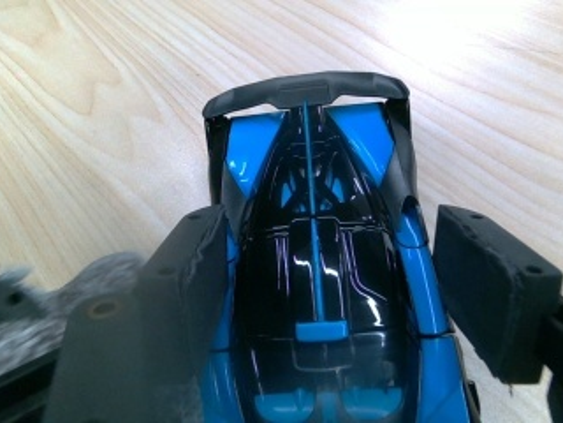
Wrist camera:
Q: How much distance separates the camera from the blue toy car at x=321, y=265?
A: 78 mm from the camera.
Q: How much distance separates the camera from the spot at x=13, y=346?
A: 86 mm from the camera.
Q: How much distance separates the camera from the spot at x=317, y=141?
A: 103 mm from the camera.
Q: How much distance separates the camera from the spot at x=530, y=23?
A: 182 mm from the camera.
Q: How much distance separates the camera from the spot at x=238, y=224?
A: 96 mm from the camera.
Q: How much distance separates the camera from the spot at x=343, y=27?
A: 198 mm from the camera.
